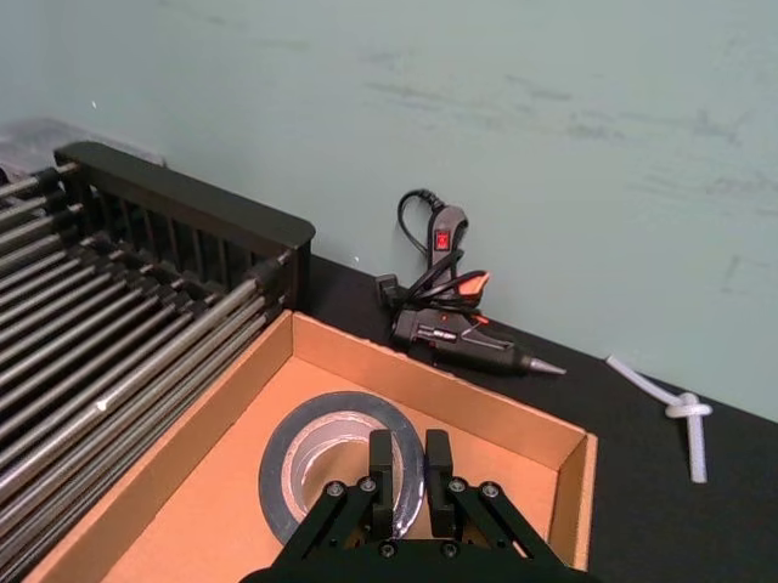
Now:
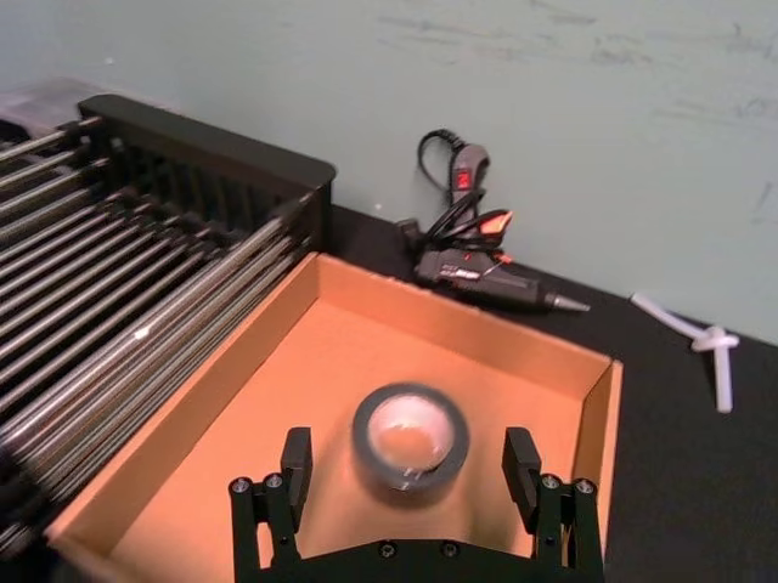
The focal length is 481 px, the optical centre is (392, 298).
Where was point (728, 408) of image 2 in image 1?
[702, 480]
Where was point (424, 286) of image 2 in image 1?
[400, 347]
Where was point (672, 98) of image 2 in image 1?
[644, 174]
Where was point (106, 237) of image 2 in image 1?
[77, 284]
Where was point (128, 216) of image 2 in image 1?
[100, 263]
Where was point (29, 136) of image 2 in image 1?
[8, 179]
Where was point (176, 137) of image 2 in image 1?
[155, 189]
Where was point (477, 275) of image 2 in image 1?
[453, 336]
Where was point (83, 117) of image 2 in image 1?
[59, 163]
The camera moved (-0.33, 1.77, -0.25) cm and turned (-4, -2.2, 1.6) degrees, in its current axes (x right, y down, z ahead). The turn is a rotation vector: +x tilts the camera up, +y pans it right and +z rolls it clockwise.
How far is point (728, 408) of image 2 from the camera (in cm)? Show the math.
In image 1: (702, 480)
Lens distortion: small
Without the rotation = (702, 480) rotated by (4, 2.2, -1.6) degrees = (726, 438)
Parallax in y = 438 - 408 = 30 px
Pixels from centre = 438 - 298 = 140 px
Depth = (focal length · move down - pixels from centre · move ahead) / parallax = (481 · 1.77 - 140 · (-0.25)) / 30 = (851.37 - (-35)) / 30 = 886.37 / 30 = 29.5 cm
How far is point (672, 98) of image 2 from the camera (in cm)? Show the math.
In image 1: (644, 174)
Lens distortion: small
Without the rotation = (644, 174) rotated by (4, 2.2, -1.6) degrees = (670, 127)
Parallax in y = 127 - 98 = 29 px
Pixels from centre = 127 - 298 = -171 px
Depth = (focal length · move down - pixels from centre · move ahead) / parallax = (481 · 1.77 - (-171) · (-0.25)) / 29 = (851.37 - 42.75) / 29 = 808.62 / 29 = 27.9 cm
